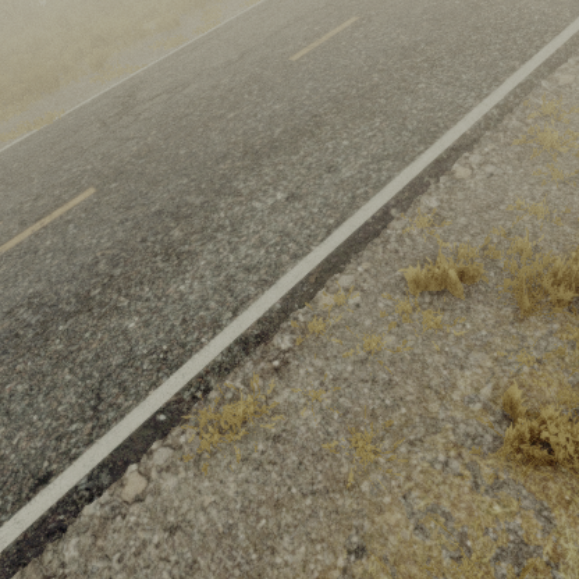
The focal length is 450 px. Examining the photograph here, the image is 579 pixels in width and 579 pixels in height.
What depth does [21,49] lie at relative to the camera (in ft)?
40.9

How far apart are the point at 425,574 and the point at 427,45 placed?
6.99 meters

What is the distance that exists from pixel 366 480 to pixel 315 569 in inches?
26.2

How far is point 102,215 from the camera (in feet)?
19.7

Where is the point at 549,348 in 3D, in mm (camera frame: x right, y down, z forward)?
(2119, 461, 3723)

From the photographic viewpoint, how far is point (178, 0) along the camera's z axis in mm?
11500

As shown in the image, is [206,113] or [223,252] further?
[206,113]

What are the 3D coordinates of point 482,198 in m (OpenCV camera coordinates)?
(2.14, -1.03, 4.87)

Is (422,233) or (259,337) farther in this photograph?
(422,233)

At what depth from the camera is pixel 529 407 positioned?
3.50 meters

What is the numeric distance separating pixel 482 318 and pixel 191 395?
271 centimetres

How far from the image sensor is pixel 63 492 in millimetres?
3871

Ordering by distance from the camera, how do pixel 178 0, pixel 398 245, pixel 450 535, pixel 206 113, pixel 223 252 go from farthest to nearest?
pixel 178 0, pixel 206 113, pixel 223 252, pixel 398 245, pixel 450 535

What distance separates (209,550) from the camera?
348cm

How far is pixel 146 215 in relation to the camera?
18.9 ft

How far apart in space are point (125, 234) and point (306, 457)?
356cm

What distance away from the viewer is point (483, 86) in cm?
585

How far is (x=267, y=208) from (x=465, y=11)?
5363mm

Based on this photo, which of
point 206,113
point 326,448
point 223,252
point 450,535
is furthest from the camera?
point 206,113

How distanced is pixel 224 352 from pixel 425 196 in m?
2.84

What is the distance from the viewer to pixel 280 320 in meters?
4.48

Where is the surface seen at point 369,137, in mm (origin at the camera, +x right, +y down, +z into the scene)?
(1062, -2039, 5719)

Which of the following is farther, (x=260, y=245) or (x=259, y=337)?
(x=260, y=245)
